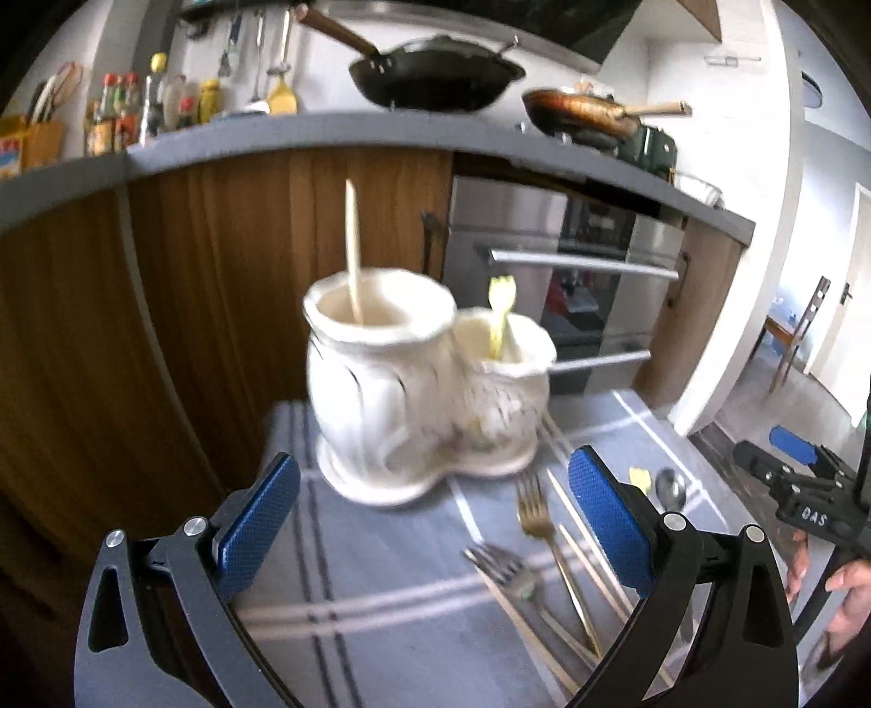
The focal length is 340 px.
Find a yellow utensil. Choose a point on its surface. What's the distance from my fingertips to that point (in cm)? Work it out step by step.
Where the fingertips would meet: pixel (435, 447), depth ≈ 13.1 cm
Yellow utensil: pixel (503, 288), depth ≈ 25.8 cm
Forward = object depth - fingertip depth = 25.8 - 13.1 = 12.7 cm
Right of the fingertips ≈ 5.4 cm
Down from the fingertips ≈ -9.1 cm
Total distance = √(forward² + right² + down²) = √(12.7² + 5.4² + (-9.1)²) = 16.5 cm
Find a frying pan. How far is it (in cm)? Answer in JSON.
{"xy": [446, 74], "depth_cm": 45.4}
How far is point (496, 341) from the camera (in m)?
0.259
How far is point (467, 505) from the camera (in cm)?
25.1
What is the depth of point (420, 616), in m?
0.172
